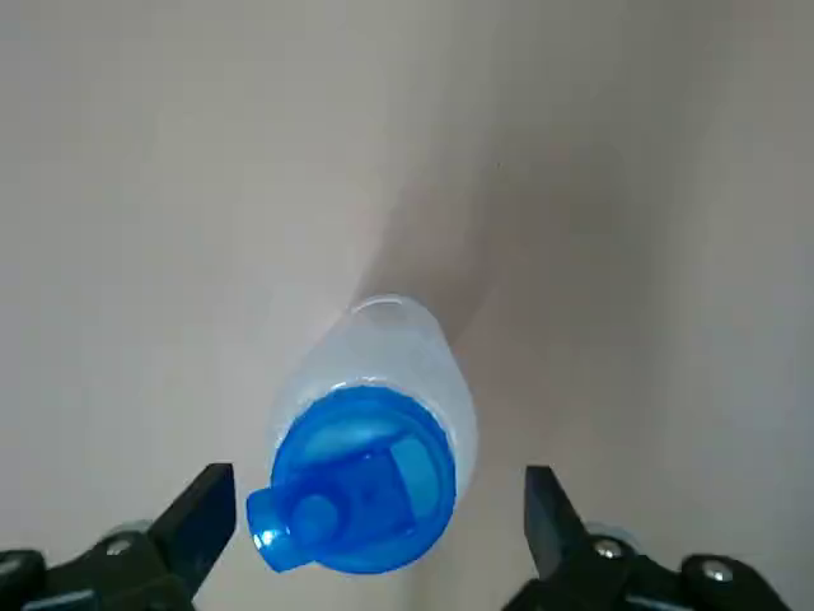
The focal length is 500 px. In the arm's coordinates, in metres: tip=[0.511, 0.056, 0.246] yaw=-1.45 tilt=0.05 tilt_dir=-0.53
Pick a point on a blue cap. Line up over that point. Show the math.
Blue cap: at (359, 481)
Spot straight below the gripper: (383, 472)
Error right in the picture ≈ -0.007 m
Error up in the picture ≈ 0.000 m
Picture right, in the arm's axes = (cos(yaw), sin(yaw)) = (cos(-1.45), sin(-1.45)) = (0.121, -0.993)
Picture up, in the arm's axes = (-sin(yaw), cos(yaw)) = (0.993, 0.121)
Move = error right × picture right + error up × picture up = -0.007 × (0.121, -0.993) + 0.000 × (0.993, 0.121) = (-0.001, 0.007) m
New position = tip + move = (0.511, 0.056) + (-0.001, 0.007) = (0.510, 0.063) m
Distance to move = √((-0.001)² + 0.007²) = 0.007 m
Already lined up (within 0.02 m)? 0.007 < 0.02, so yes
